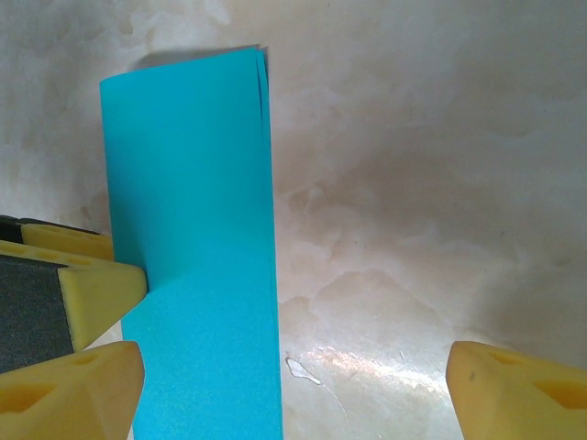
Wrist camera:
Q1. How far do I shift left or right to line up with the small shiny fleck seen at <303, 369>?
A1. 0.3 cm to the right.

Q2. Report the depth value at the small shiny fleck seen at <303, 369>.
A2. 14.3 cm.

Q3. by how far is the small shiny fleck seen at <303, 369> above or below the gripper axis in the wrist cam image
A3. 4.2 cm down.

